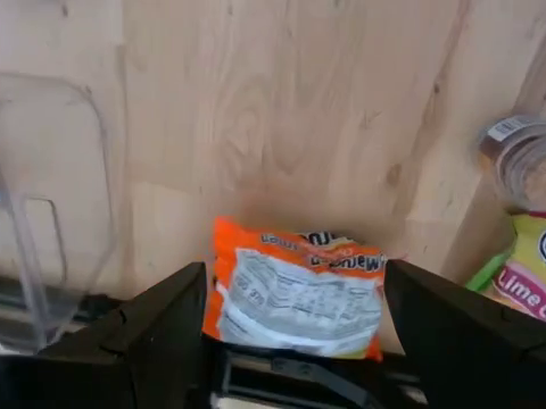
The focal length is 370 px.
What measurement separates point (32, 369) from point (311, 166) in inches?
8.82

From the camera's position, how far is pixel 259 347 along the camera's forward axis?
0.971 feet

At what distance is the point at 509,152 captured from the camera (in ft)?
0.658

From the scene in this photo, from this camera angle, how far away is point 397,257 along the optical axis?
27.9 centimetres

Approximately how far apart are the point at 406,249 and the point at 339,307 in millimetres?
68

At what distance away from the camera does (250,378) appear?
0.331 metres

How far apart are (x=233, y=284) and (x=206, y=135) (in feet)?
0.346

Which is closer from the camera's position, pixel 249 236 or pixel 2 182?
pixel 249 236

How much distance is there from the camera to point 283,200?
26.6 cm

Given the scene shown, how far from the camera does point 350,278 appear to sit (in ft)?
0.805

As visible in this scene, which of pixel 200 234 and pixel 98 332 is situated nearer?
pixel 98 332

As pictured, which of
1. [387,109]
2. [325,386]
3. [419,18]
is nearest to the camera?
[419,18]

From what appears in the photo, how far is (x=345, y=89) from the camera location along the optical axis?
0.735 ft

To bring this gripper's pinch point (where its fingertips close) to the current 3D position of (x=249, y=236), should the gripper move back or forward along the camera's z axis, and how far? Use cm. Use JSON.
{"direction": "forward", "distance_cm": 13.7}

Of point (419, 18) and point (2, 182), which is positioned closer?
point (419, 18)

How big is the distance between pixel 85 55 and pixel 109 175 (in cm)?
8.5

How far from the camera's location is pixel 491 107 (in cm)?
22.0

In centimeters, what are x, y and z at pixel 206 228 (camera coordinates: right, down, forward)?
(-5.2, 1.9, 28.7)

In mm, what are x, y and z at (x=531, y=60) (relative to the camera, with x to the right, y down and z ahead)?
(141, -78, 205)

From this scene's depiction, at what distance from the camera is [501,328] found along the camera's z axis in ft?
0.216

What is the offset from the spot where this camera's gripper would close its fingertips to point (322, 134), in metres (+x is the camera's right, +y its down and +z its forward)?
(0.026, -0.065, 0.130)

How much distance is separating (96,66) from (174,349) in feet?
0.710

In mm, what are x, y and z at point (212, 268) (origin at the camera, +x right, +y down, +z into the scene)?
(-51, 54, 305)

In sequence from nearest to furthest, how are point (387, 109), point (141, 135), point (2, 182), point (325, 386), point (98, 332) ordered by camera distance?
point (98, 332) < point (387, 109) < point (141, 135) < point (2, 182) < point (325, 386)

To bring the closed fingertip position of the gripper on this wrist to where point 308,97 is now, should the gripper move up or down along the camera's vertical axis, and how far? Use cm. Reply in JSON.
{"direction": "up", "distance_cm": 8.6}

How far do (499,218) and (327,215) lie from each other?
11.6cm

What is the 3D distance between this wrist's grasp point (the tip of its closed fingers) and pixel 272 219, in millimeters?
166
